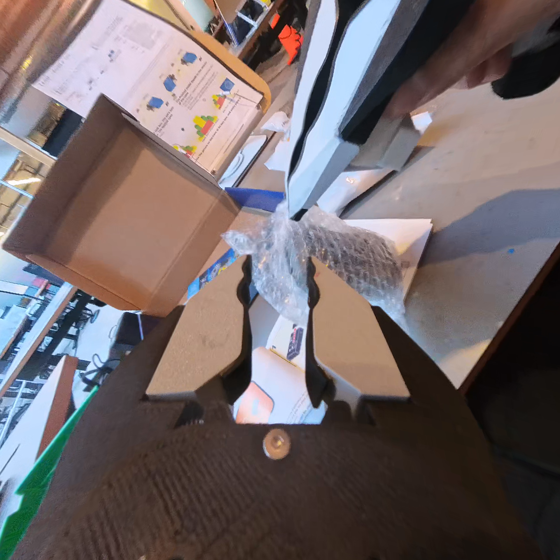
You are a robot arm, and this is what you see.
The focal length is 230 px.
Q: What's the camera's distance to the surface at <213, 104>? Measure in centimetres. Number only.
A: 54.7
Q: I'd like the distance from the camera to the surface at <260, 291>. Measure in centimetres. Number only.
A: 16.2
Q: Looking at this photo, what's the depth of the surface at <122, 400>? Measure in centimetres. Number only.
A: 6.1
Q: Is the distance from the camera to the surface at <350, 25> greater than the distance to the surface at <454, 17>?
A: yes
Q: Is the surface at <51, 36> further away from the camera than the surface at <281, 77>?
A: yes
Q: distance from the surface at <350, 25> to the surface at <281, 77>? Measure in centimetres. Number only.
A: 396.1
